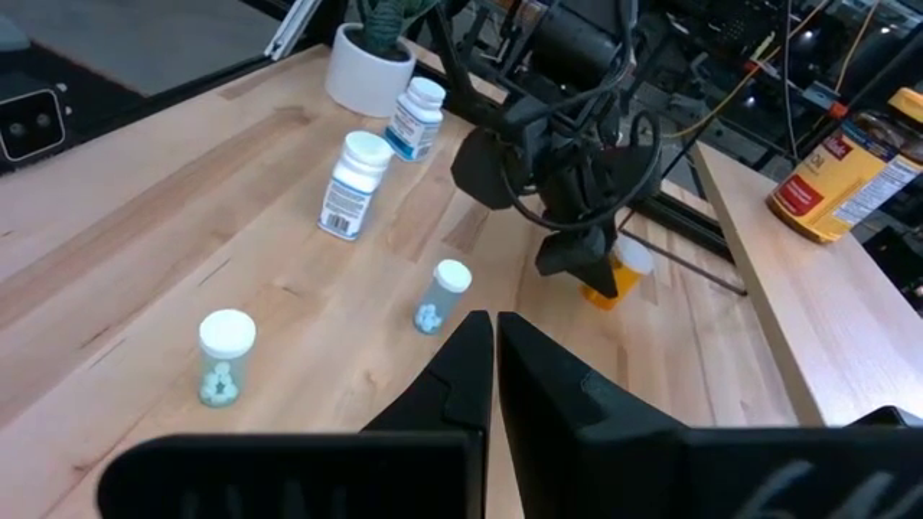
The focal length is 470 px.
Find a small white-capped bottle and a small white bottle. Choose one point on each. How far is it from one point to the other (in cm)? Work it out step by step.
Small white-capped bottle: at (228, 326), depth: about 24.1 cm
Small white bottle: at (361, 167), depth: about 37.0 cm
Offset across the image: about 11.4 cm
Depth offset = 37.0 - 24.1 = 12.9 cm
Total distance = sqrt(offset across the image^2 + depth offset^2) = sqrt(11.4^2 + 12.9^2) = 17.2 cm
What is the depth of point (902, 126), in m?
0.39
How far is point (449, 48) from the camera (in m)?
0.65
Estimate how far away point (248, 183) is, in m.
0.42
